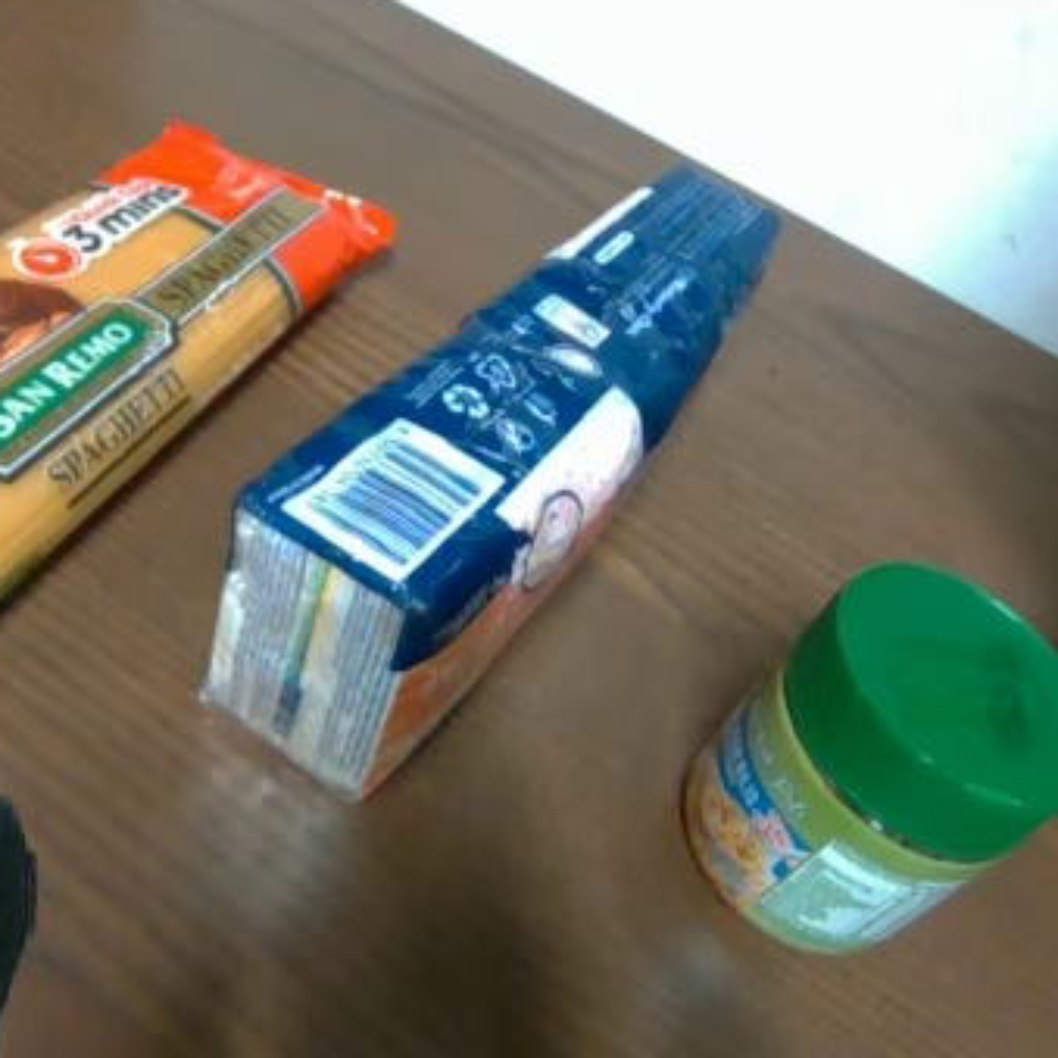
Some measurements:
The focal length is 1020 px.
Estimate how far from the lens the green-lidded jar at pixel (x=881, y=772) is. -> roughly 21 centimeters
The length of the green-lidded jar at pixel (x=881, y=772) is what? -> roughly 10 centimeters
